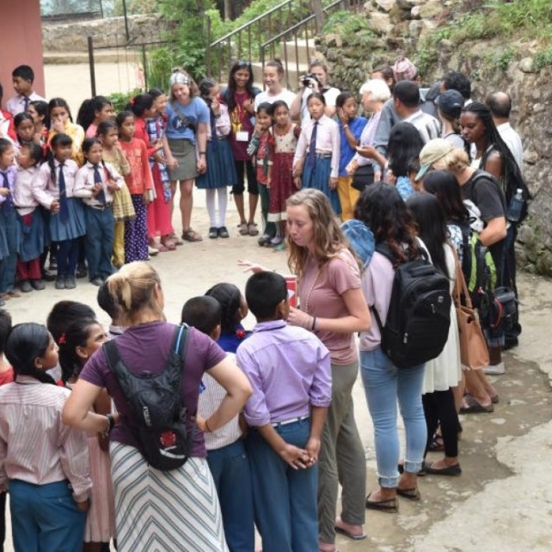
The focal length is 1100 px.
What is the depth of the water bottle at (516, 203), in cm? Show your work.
Edge pixels: (518, 188), (515, 222)
True span ≈ 22.2 cm
Span in pixels = √((518 − 515)² + (222 − 188)²) = 34 px
Distance = focal length × true span ÷ span in pixels = 1100 × 22.2 ÷ 34 = 718.2 cm
